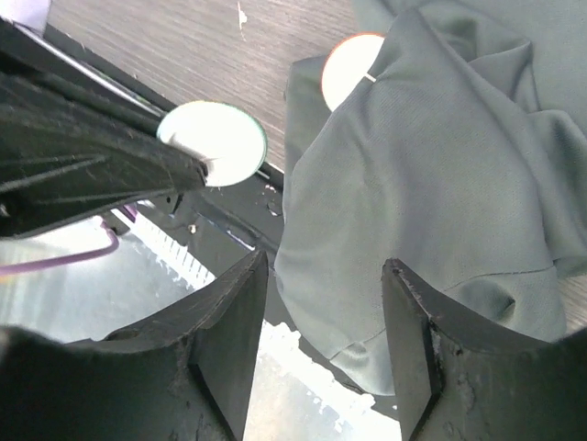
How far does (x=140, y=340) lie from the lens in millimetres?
71

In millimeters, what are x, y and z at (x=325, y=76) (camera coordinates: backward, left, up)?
(-191, -16, 70)

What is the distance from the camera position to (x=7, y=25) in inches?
5.49

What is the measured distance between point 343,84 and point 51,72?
115mm

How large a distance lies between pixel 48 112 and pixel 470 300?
0.642ft

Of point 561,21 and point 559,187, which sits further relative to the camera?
point 561,21

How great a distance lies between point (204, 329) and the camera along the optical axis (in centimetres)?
8.1

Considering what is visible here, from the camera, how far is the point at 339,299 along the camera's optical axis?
22.0 centimetres

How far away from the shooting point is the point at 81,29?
1.634ft

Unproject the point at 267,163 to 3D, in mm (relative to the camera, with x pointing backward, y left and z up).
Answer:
(-344, 22, 49)

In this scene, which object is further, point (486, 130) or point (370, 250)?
point (370, 250)

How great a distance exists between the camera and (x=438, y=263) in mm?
192

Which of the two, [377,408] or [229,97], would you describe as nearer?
[377,408]

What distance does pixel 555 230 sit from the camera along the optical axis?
0.191 m

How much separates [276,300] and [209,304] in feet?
0.808

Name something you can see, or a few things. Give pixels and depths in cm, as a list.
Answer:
- clothing (453, 155): 17.5 cm

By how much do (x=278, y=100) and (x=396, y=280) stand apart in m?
0.253

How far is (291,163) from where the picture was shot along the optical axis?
31.3 cm
